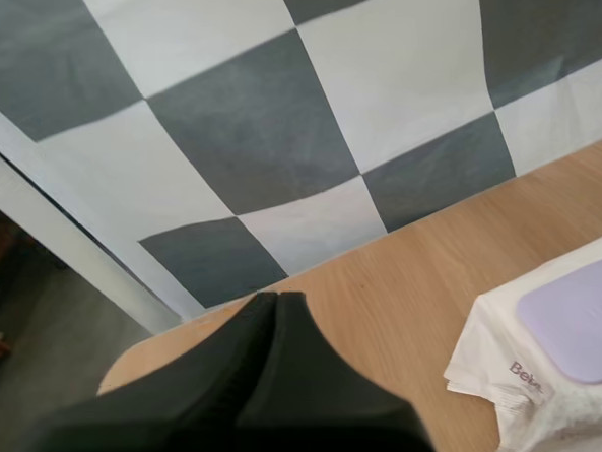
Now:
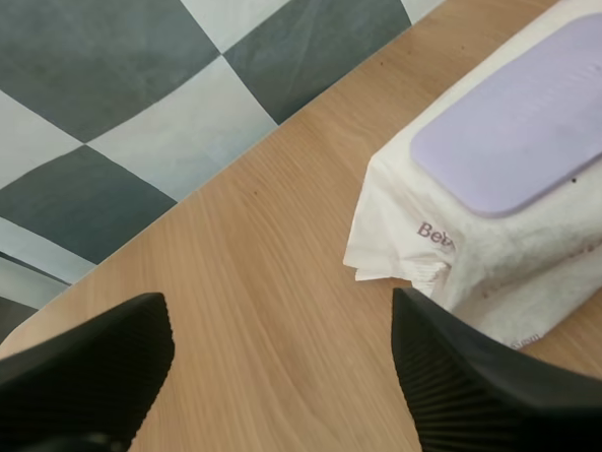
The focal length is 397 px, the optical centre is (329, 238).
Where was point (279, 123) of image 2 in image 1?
[389, 231]
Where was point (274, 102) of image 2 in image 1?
[389, 214]
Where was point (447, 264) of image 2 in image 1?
[529, 400]
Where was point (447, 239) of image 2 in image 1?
[533, 380]
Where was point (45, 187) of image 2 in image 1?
[193, 239]
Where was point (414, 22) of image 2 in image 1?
[519, 175]
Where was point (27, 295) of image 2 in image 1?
[145, 316]
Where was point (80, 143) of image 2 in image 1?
[232, 215]
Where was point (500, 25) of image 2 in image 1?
[594, 200]
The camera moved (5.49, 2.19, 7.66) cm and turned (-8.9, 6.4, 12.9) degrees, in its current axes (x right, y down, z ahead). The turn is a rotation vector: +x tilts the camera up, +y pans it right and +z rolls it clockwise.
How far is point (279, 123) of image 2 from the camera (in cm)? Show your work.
Match in image 1: (389, 231)
Lens distortion: small
Without the rotation = (389, 231) rotated by (8.9, -6.4, -12.9) degrees = (335, 161)
Shift in x = 335 - 279 = 56 px
Pixels from centre = 335 - 329 = 6 px
Depth = (focal length * move right - pixels from centre * move ahead) / shift = (397 * 5.49 - 6 * 7.66) / 56 = (2179.53 - 45.96) / 56 = 2133.57 / 56 = 38.1 cm
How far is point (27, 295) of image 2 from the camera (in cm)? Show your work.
Match in image 1: (145, 316)
Lens distortion: small
Without the rotation = (145, 316) rotated by (8.9, -6.4, -12.9) degrees = (111, 302)
Shift in x = 111 - 27 = 84 px
Pixels from centre = 111 - 329 = -218 px
Depth = (focal length * move right - pixels from centre * move ahead) / shift = (397 * 5.49 - (-218) * 7.66) / 84 = (2179.53 - (-1669.88)) / 84 = 3849.41 / 84 = 45.8 cm
